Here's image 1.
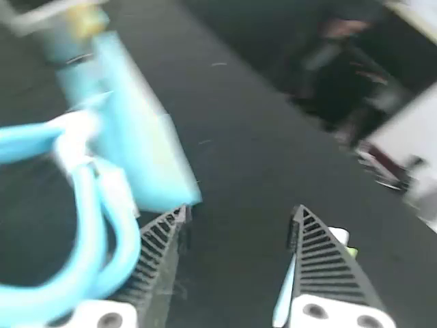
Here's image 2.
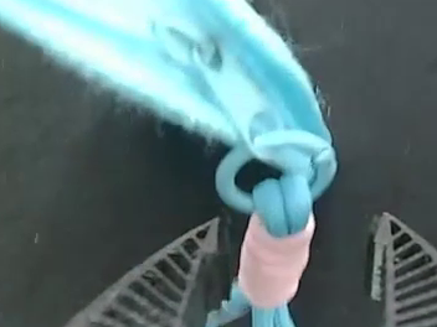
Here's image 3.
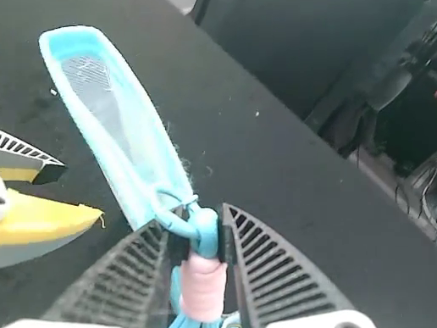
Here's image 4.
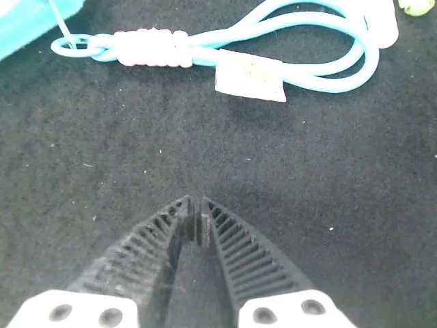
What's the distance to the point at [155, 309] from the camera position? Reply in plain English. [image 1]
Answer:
That's 0.089 m.
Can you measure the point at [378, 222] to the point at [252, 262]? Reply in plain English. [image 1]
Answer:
I get 0.200 m.
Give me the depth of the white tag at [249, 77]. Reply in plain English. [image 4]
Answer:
The camera is 0.156 m from the white tag at [249, 77].
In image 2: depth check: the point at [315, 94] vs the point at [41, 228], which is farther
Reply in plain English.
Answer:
Farther: the point at [315, 94]
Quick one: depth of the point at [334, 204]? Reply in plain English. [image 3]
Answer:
Estimated at 0.426 m.
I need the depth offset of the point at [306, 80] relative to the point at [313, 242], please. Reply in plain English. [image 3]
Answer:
Roughly 0.301 m.
